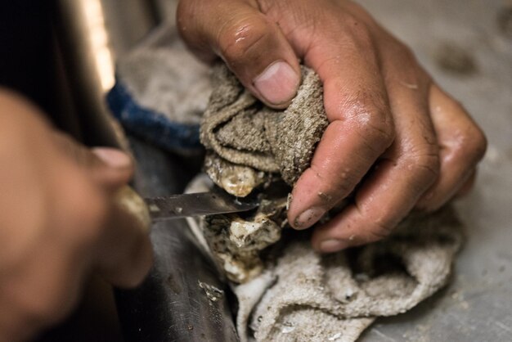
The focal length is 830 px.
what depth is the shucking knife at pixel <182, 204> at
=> About 376 mm from the camera.
